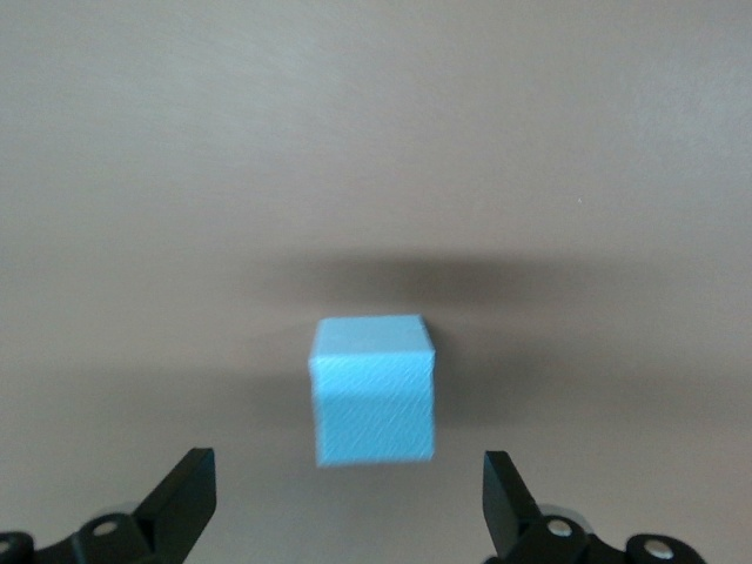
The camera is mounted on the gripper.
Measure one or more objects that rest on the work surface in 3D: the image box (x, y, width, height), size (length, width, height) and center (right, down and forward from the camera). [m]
1. blue cube: [309, 315, 126, 150]; [0.059, 0.056, 0.082]; [-0.003, 0.052, 0.258] m

